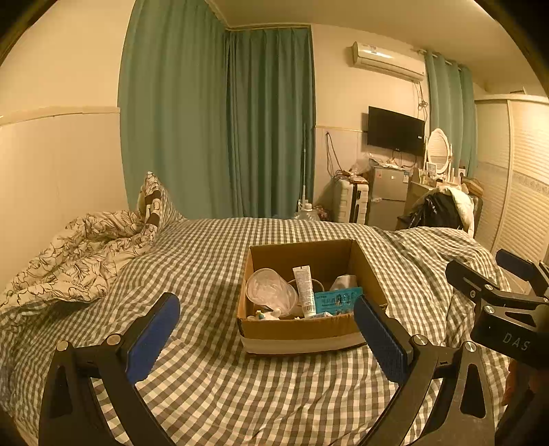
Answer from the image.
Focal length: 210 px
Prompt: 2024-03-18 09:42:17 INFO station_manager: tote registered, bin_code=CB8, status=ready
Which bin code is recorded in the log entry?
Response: CB8

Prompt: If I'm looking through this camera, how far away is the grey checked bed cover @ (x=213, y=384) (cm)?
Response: approximately 25.3 centimeters

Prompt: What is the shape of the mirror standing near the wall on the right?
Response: The mirror is oval.

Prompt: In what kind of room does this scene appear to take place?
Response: The scene appears to take place in a bedroom.

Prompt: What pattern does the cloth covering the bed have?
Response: A checked pattern

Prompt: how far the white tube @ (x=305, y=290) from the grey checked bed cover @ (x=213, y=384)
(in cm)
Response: approximately 22.8 centimeters

